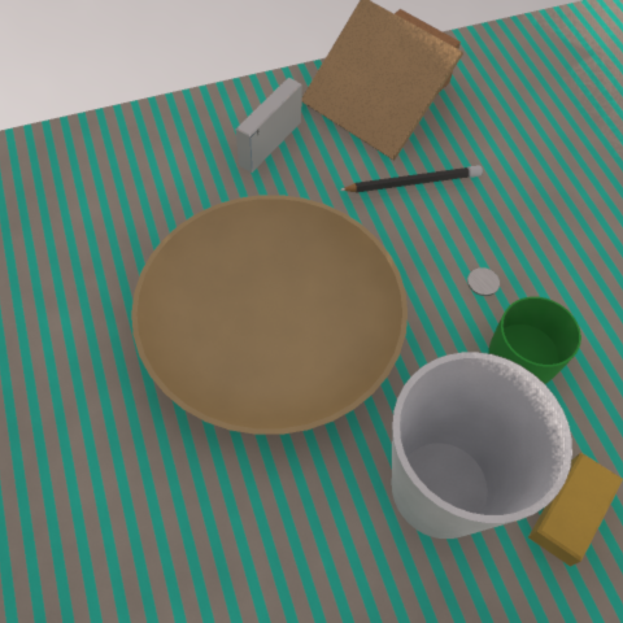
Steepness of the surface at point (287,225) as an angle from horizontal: 41 degrees
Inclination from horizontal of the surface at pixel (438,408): 82 degrees
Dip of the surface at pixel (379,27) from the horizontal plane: 38 degrees
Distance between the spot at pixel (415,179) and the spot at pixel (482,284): 8.8 cm
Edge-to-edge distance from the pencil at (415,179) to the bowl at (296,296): 4.2 cm
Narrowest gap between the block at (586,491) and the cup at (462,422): 2.0 cm
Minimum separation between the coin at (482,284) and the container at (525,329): 2.3 cm
